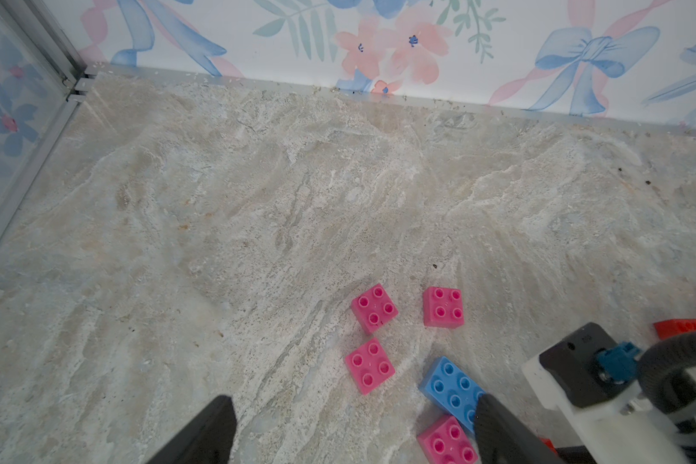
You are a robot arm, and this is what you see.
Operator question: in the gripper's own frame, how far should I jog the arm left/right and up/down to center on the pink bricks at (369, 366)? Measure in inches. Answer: 0.4 in to the right, then 4.2 in down
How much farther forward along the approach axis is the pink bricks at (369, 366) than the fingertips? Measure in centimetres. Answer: ~10.7 cm
